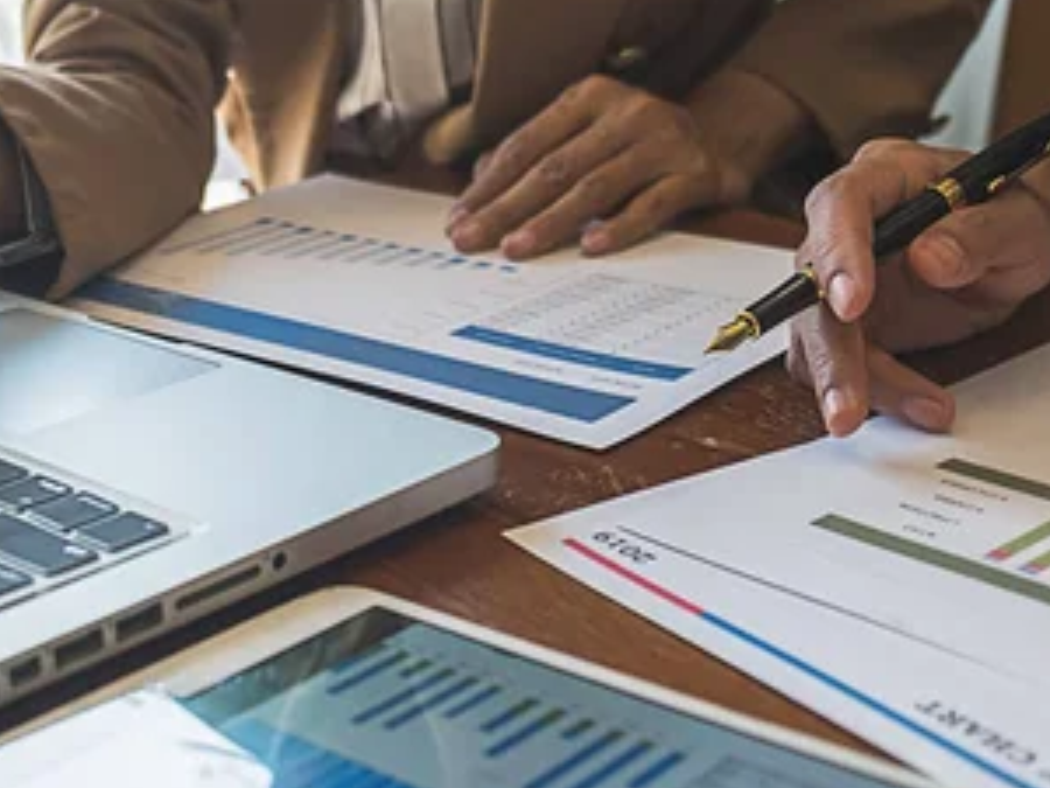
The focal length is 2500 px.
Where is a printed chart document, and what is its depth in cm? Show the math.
Pixel: (446, 309)
Edge pixels: (96, 281), (782, 351)
Apparent size = sqrt((782 - 96)^2 + (351 - 281)^2) = 690 px
True size: about 23.4 cm
Depth = focal length * true size / apparent size = 2500 * 23.4 / 690 = 84.8 cm
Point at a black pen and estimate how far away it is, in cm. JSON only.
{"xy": [915, 218], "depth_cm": 76.7}
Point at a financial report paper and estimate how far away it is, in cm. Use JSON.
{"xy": [1020, 583], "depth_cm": 63.9}
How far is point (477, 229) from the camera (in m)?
0.911
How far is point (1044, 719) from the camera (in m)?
0.581
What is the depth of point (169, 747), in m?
0.579
